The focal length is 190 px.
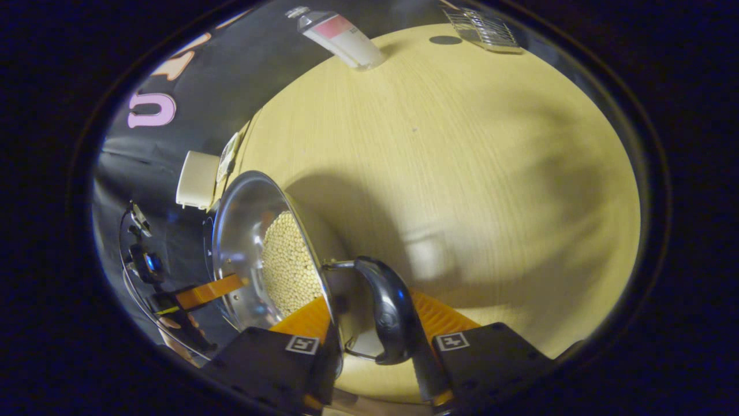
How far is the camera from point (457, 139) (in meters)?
0.140

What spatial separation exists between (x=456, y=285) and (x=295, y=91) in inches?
18.94

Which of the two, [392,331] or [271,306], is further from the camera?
[271,306]

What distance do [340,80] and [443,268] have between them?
337 millimetres

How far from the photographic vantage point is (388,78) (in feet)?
0.605

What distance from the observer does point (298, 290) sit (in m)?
0.207

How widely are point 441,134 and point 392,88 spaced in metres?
0.105

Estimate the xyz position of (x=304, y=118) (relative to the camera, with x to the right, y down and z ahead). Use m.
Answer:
(-0.110, -0.182, 0.262)

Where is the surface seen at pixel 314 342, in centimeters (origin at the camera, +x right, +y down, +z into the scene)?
(-2.5, 6.6, 6.1)

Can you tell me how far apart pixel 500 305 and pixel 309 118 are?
14.38 inches

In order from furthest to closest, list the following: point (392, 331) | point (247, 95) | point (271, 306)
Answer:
point (247, 95), point (271, 306), point (392, 331)

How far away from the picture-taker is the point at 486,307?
0.111m

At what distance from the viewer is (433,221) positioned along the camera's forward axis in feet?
0.477

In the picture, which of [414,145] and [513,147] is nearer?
[513,147]

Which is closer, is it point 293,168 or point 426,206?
point 426,206

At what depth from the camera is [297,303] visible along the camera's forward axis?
8.16 inches

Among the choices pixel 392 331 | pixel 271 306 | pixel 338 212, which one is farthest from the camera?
pixel 271 306

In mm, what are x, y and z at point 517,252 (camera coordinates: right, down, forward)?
(114, 35, 107)

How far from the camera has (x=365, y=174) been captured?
0.184 metres

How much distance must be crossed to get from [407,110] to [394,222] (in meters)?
0.136

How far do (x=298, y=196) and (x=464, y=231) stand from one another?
20.4cm

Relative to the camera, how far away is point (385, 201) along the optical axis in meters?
0.170

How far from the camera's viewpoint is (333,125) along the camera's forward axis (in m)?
0.220
